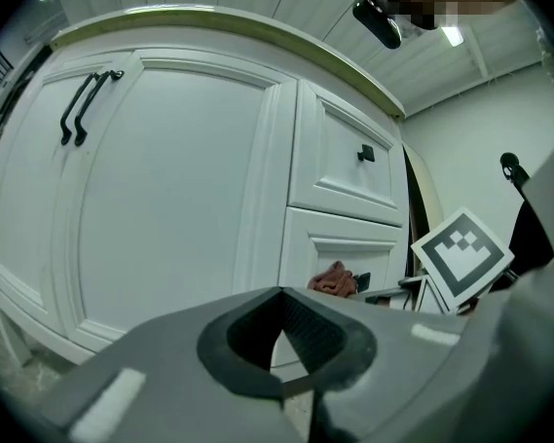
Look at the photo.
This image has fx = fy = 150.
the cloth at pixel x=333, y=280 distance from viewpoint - 16.8cm
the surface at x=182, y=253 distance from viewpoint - 13.5cm
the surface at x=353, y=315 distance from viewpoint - 6.2cm
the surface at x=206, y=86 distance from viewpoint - 14.3cm
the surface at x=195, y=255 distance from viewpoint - 13.9cm
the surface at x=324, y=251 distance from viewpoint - 19.4cm
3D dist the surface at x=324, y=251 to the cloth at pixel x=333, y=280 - 4.2cm
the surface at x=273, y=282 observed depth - 16.4cm
